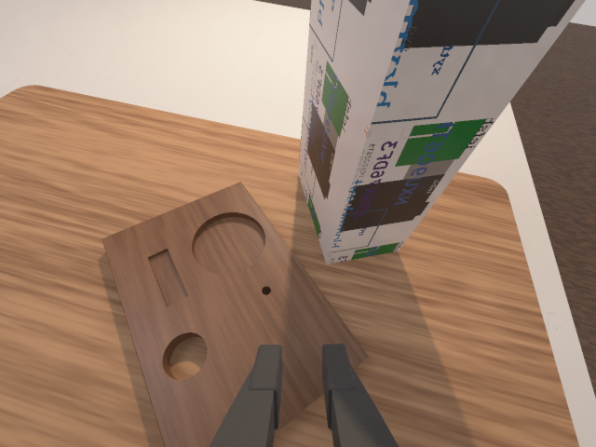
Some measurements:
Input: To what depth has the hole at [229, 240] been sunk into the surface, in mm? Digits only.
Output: 6
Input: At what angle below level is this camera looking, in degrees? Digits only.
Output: 55
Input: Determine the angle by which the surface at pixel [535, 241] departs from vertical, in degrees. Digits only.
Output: 90
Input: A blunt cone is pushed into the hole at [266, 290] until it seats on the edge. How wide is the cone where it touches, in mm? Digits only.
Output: 6
